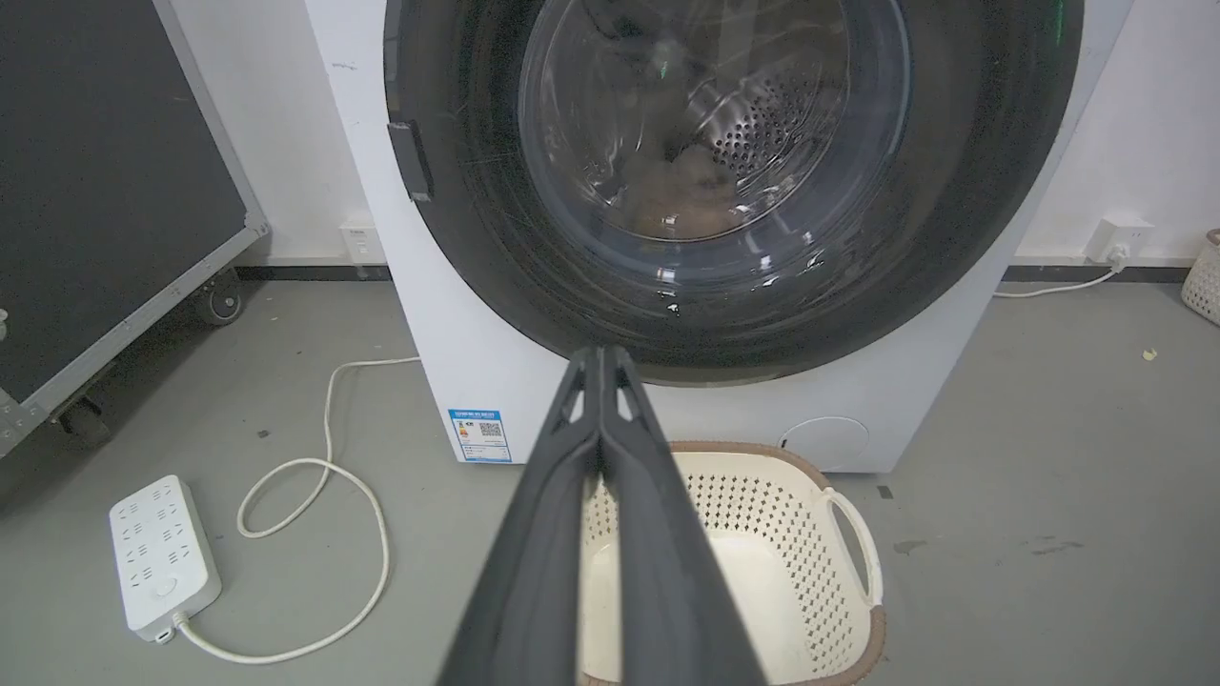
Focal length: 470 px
[request] Can I get the width of the white power strip at column 163, row 554?
[reply] 0.114 m.
[request] I want to know how far the white washing machine at column 709, row 182 is from the white power strip at column 163, row 554.
[reply] 0.823 m.
[request] Which lies at a shorter distance from the camera: the white washing machine or the white power strip at column 163, row 554?
[reply] The white washing machine.
